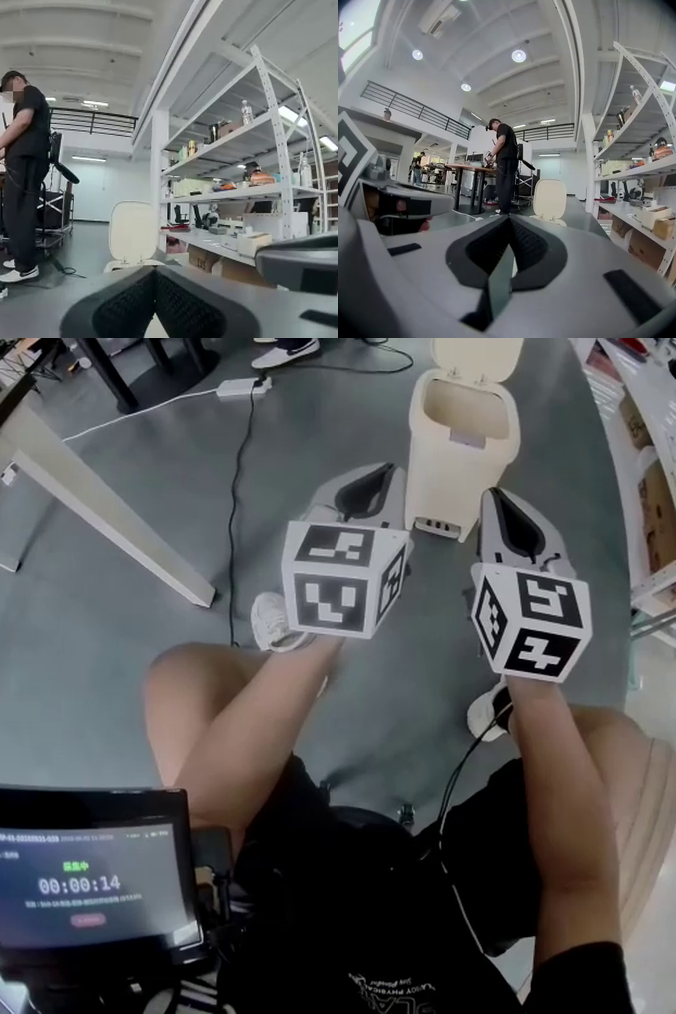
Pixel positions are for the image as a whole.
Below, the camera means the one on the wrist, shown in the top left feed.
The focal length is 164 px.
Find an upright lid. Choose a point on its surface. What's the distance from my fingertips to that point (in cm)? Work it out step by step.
Where the fingertips would meet: pixel (163, 259), depth ~ 11.0 cm
Upright lid: pixel (132, 232), depth ~ 61.3 cm
Ahead = object depth - fingertip depth = 61.3 - 11.0 = 50.3 cm
Right of the fingertips ~ -8.4 cm
Down from the fingertips ~ 12.9 cm
Distance = sqrt(ahead**2 + right**2 + down**2) = sqrt(50.3**2 + (-8.4)**2 + 12.9**2) = 52.6 cm
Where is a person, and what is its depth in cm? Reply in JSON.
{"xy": [26, 187], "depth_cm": 105.4}
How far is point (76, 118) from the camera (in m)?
4.61
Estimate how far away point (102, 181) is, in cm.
508.6
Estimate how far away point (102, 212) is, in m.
4.96
